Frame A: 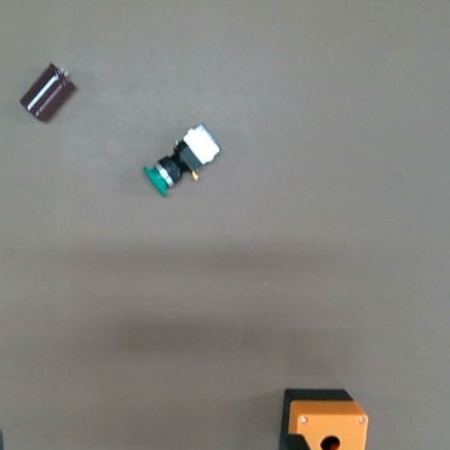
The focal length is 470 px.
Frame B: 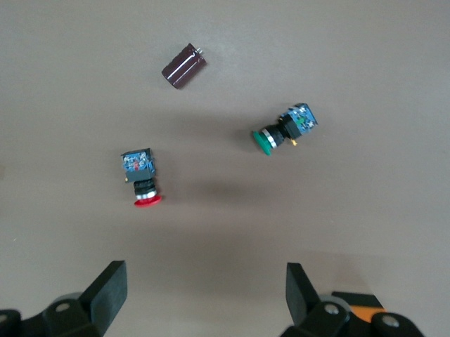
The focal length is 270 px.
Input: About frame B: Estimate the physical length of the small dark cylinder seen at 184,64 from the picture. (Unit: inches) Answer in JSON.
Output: {"result_in": 2.2}
